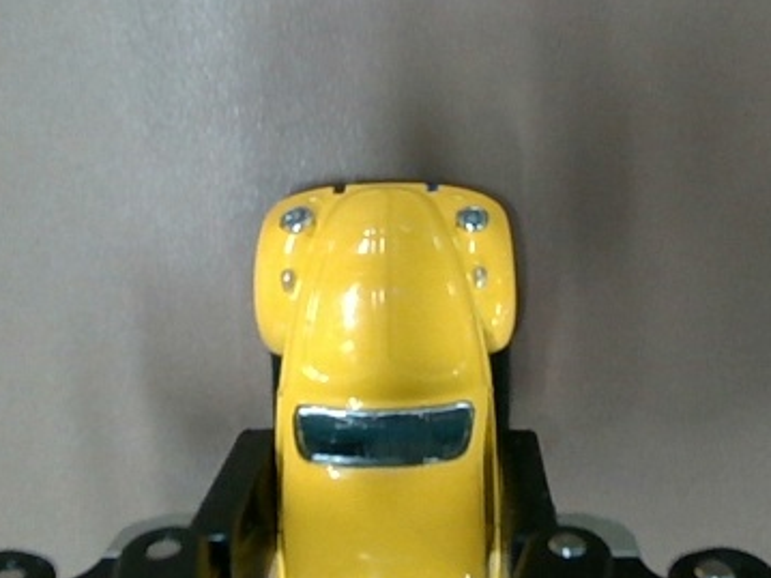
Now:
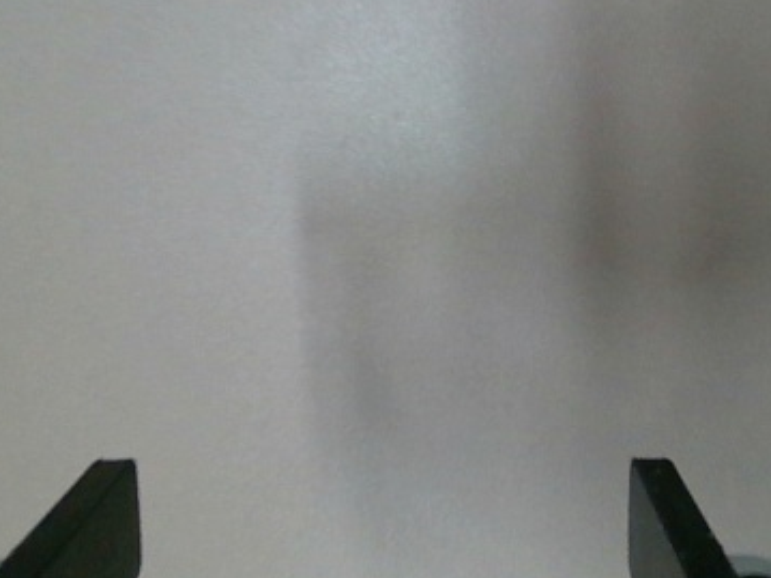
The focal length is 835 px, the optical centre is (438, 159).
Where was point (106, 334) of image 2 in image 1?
out of view
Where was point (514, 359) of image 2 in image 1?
hidden
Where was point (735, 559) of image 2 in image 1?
on the gripper
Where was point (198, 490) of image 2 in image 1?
out of view
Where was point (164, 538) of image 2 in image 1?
out of view
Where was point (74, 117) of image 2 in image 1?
out of view
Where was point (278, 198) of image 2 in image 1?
out of view
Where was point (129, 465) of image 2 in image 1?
on the gripper
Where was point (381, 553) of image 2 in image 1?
out of view
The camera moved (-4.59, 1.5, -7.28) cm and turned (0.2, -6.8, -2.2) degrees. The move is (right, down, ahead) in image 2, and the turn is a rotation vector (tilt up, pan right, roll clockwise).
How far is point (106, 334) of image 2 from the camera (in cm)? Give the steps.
Match in image 1: out of view, so can't triangulate
Depth: about 25.3 cm
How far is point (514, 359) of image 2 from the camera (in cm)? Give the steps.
Match in image 1: hidden, so can't triangulate
Depth: about 24.1 cm
